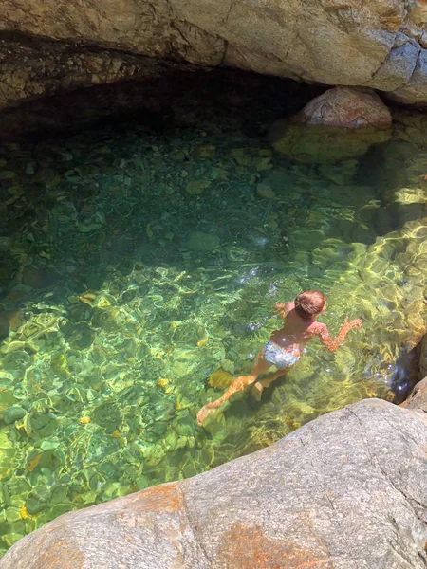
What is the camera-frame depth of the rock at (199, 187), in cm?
698.8
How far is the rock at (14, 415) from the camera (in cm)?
458.2
